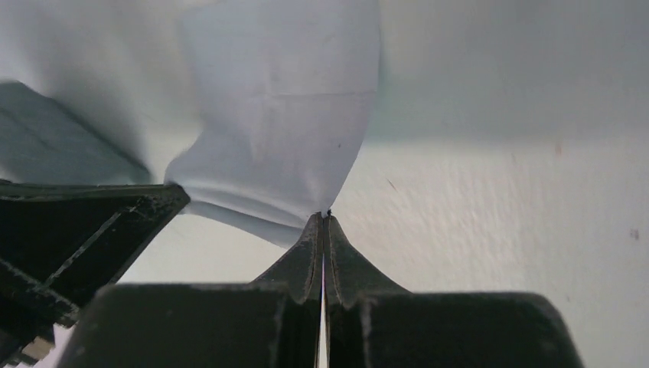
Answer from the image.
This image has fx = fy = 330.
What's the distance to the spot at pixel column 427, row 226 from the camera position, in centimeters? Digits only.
17.6
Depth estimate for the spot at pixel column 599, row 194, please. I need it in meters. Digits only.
0.131
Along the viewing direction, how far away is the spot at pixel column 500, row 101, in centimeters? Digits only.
13.4
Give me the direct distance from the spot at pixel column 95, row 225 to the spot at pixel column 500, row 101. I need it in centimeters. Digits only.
20.4
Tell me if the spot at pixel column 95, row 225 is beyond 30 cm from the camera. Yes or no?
no
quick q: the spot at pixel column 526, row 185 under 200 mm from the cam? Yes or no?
yes
